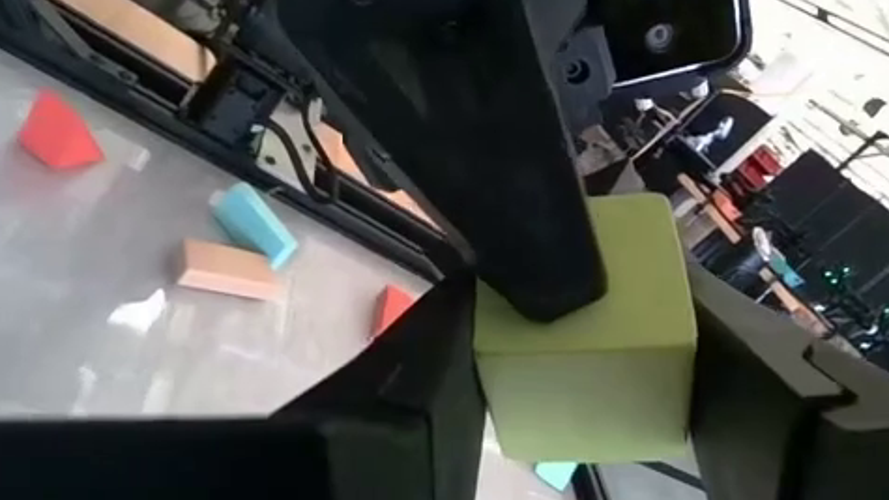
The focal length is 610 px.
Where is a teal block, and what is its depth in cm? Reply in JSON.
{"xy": [247, 220], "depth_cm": 42.7}
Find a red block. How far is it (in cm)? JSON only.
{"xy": [55, 137], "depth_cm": 36.1}
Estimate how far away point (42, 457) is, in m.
0.035
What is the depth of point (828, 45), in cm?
390.0
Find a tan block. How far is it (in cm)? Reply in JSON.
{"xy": [231, 270], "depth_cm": 38.9}
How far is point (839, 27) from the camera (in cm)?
386.6
